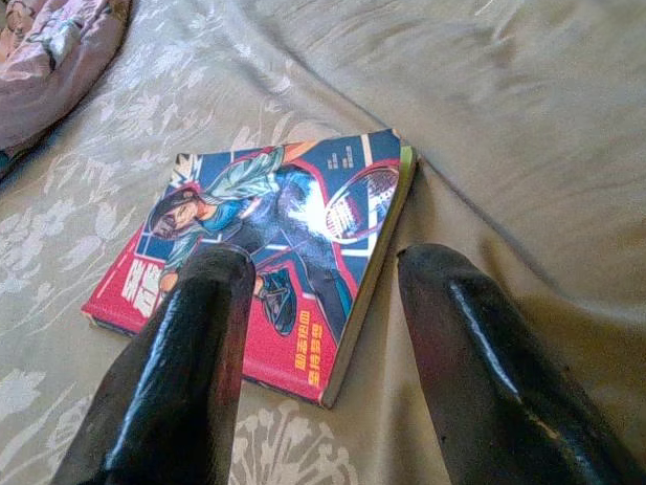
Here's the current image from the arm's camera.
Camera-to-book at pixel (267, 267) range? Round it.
9 inches.

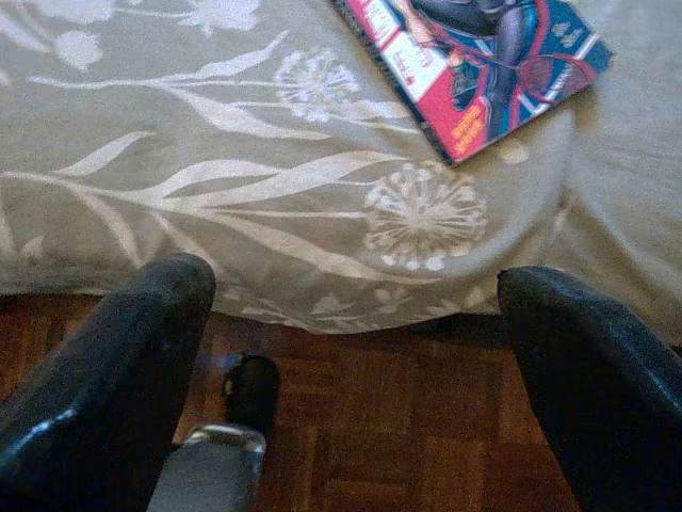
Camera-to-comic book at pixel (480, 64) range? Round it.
11 inches.

